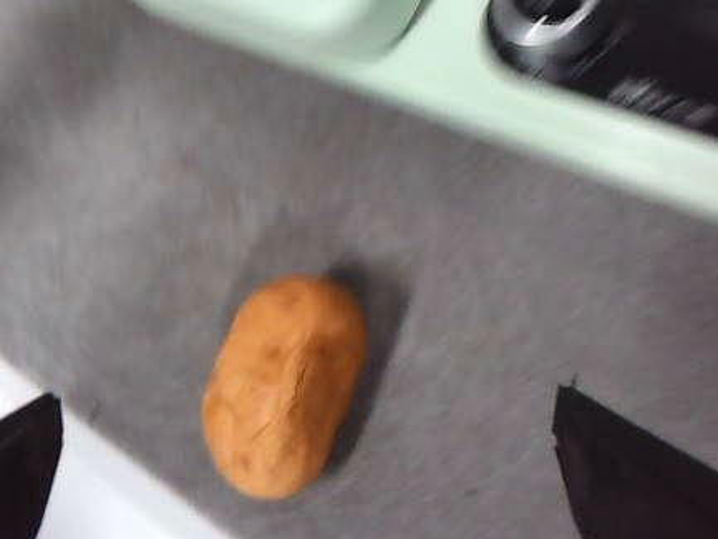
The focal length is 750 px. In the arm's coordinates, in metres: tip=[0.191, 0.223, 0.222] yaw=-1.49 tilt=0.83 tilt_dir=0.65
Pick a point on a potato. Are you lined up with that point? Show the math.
Potato: pixel (284, 382)
Where the gripper would land if lowered straight down: (563, 447)
Error right in the image ≈ -0.089 m
Error up in the image ≈ 0.022 m
Image right, in the arm's axes = (cos(yaw), sin(yaw)) = (cos(-1.49), sin(-1.49)) = (0.081, -0.997)
Image up, in the arm's axes = (-sin(yaw), cos(yaw)) = (0.997, 0.081)
Move = error right * image right + error up * image up = -0.089 * (0.081, -0.997) + 0.022 * (0.997, 0.081) = (0.015, 0.091) m
Target = tip + move = (0.191, 0.223) + (0.015, 0.091) = (0.206, 0.314) m
Length of the move = sqrt(0.015^2 + 0.091^2) = 0.092 m
Lined up (within 0.02 m)? 0.092 >= 0.02, so no
